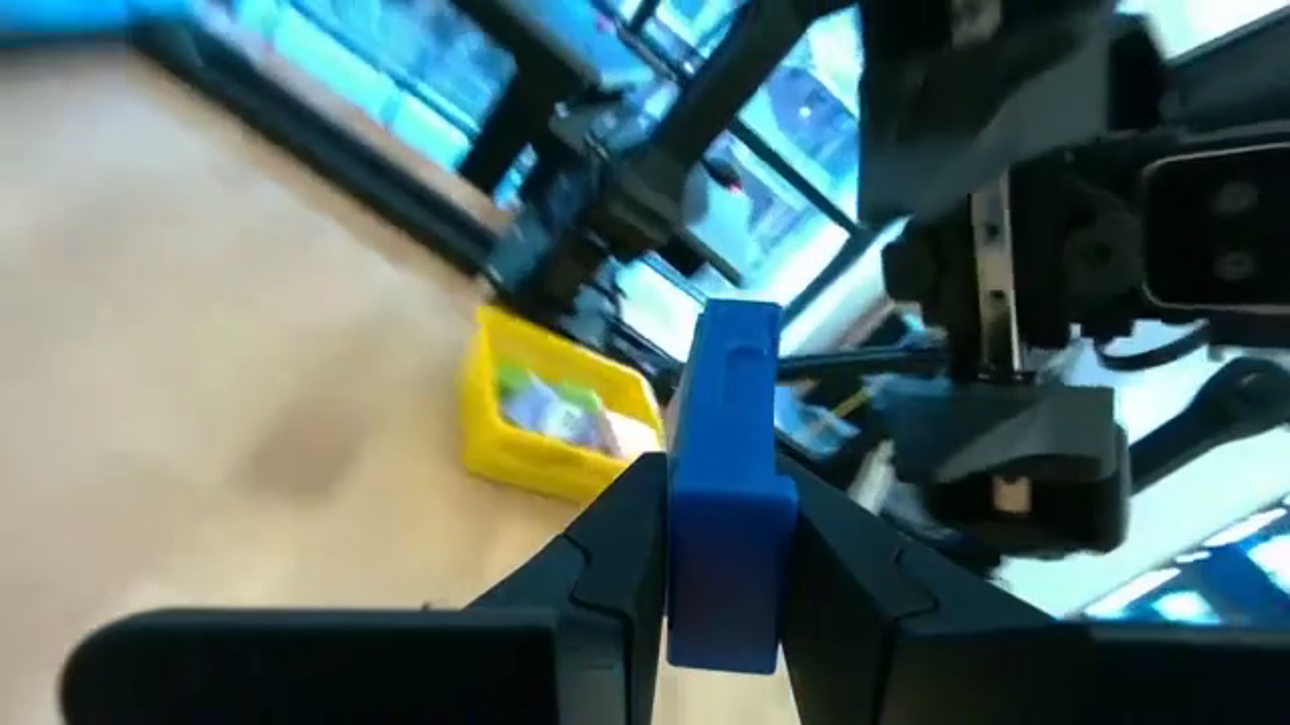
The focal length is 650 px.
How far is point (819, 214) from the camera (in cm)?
338.1
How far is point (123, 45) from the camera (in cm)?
48.0
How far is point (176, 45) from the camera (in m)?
0.497
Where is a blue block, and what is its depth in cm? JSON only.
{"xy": [732, 502], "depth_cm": 8.6}
